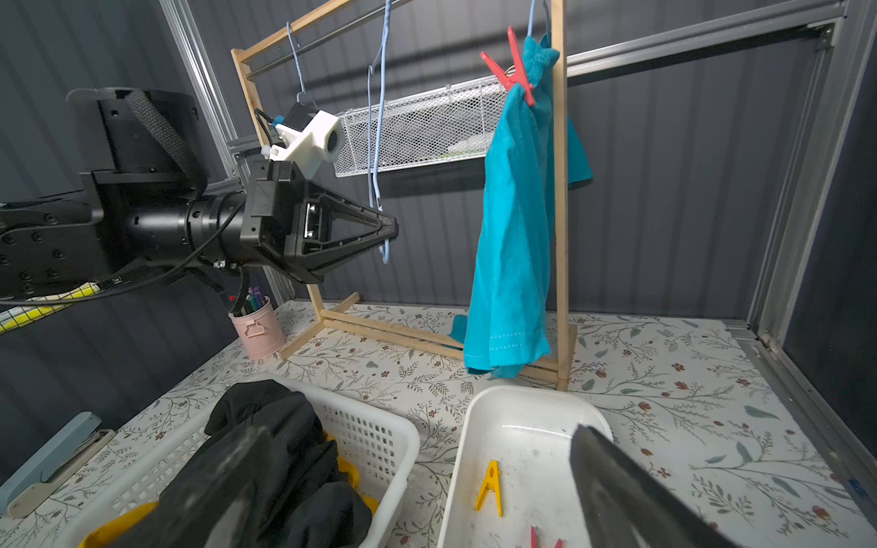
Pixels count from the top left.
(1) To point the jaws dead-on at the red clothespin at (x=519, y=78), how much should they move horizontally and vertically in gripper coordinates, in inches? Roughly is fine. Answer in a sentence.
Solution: To line the gripper up with the red clothespin at (x=519, y=78) in its own frame, it should move 3 in right and 4 in up.
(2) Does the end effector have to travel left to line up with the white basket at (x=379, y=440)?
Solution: Yes.
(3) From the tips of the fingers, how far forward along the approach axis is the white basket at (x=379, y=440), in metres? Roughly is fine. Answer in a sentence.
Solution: Projected onto the approach axis, the distance from the fingertips to the white basket at (x=379, y=440) comes to 0.20 m.
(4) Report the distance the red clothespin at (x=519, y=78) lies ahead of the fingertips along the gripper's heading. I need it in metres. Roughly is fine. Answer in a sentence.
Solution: Along the tool axis, the red clothespin at (x=519, y=78) sits beyond the tool tip by 0.22 m.
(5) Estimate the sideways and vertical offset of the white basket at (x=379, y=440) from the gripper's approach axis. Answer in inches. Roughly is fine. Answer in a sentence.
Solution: Aligning the claw with the white basket at (x=379, y=440) in the gripper's own frame takes 2 in left and 11 in down.
